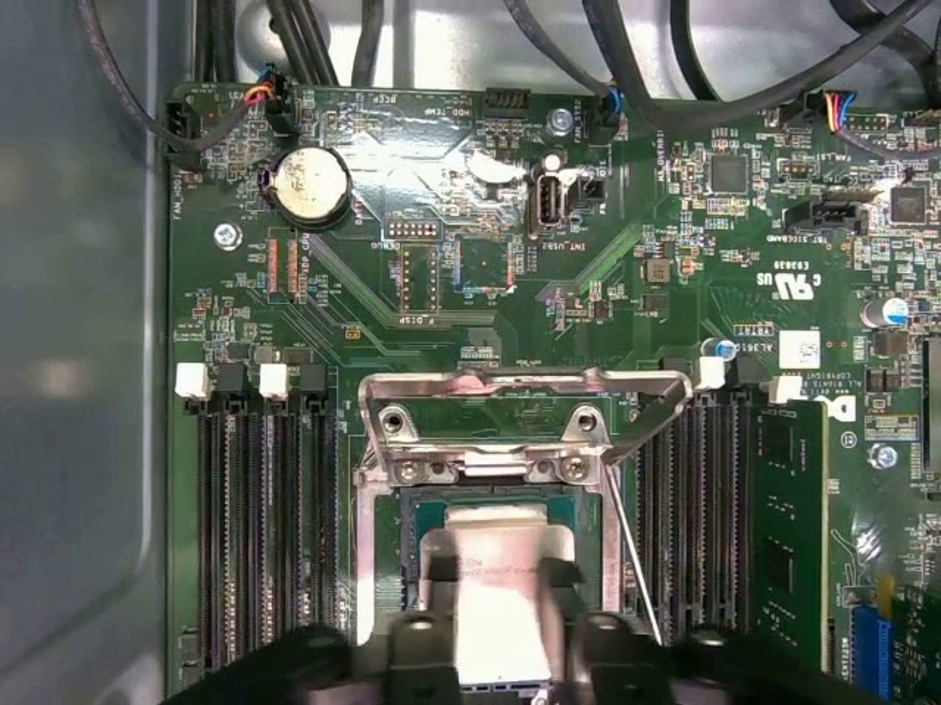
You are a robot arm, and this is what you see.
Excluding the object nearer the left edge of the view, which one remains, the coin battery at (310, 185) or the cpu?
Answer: the cpu
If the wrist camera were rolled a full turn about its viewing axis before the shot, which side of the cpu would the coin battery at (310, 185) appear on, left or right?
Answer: left
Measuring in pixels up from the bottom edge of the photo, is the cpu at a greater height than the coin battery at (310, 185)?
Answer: no
